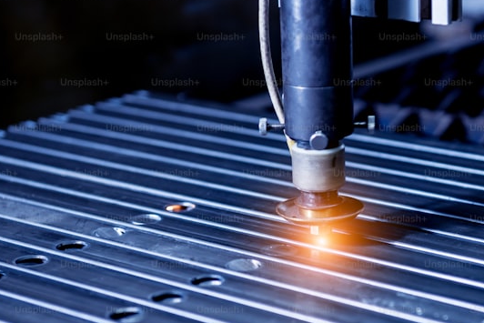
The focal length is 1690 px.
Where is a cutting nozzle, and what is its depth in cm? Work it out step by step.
Location: (319, 208)
Endpoints: (277, 209), (362, 206)
Size in pixels = sqrt((362 - 277)^2 + (209 - 206)^2) = 85 px
Real size ≈ 4.5 cm
Distance = focal length * real size / size in pixels = 1690 * 4.5 / 85 = 89.5 cm
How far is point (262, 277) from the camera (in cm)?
84.6
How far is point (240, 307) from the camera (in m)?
0.816
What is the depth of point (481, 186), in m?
0.960
